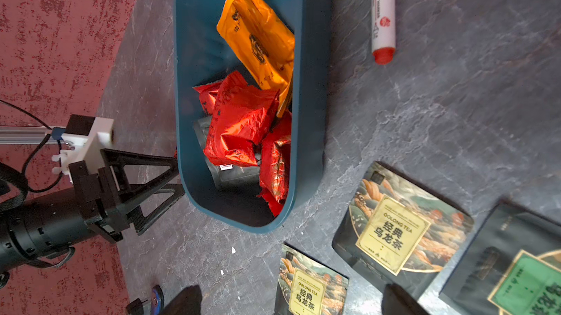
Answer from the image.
Swinging the camera to the right, is the red-and-white marker pen at (383, 13) lost from view later or earlier than the middle of the current shot?
Answer: Later.
If the red-and-white marker pen at (383, 13) were slid sideways to the farther side edge of the photo, which edge would it reach, right or left?
Answer: Left.
